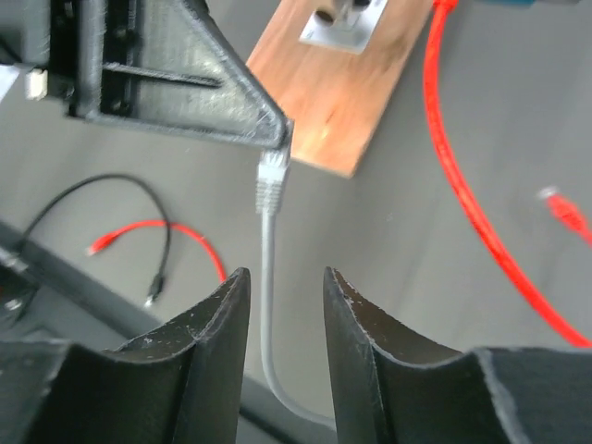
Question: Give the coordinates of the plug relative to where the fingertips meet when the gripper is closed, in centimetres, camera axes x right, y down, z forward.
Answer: (-0.7, -4.1, 1.8)

